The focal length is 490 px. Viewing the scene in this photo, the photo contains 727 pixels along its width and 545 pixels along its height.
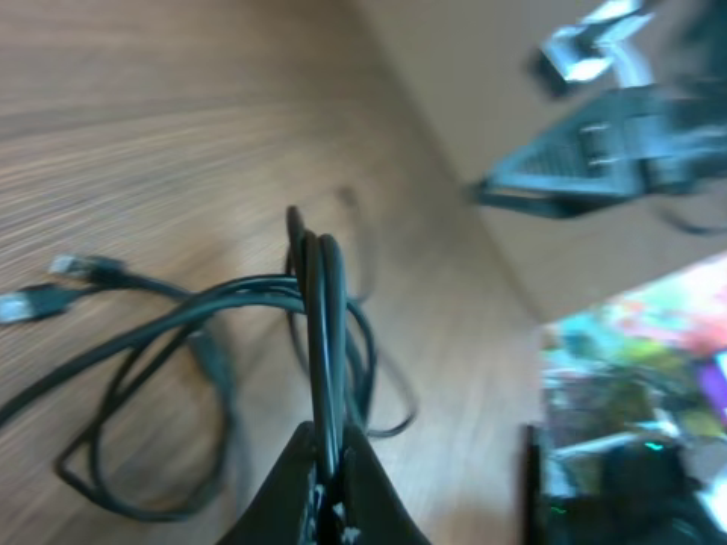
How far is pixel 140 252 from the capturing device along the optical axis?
0.855 ft

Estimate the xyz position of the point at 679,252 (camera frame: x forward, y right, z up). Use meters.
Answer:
(0.852, 0.529, 0.034)

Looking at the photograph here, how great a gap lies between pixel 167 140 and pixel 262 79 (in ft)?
0.569

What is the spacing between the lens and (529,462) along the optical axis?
0.593 meters

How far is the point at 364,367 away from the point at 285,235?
119 mm

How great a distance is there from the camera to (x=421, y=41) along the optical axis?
0.853 m

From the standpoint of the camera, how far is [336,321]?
0.094m

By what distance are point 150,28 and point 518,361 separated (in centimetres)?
62.5

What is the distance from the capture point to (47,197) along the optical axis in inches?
8.97

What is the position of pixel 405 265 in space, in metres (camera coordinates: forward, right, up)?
(0.541, 0.044, 0.007)

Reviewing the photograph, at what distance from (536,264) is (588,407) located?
1626 mm

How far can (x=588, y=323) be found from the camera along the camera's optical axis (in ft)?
7.431

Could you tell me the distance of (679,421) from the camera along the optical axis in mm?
2166

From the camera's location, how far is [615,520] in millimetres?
476

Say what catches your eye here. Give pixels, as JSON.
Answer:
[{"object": "strands", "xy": [329, 326]}]

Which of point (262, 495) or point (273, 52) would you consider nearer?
point (262, 495)

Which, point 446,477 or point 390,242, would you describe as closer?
point 446,477
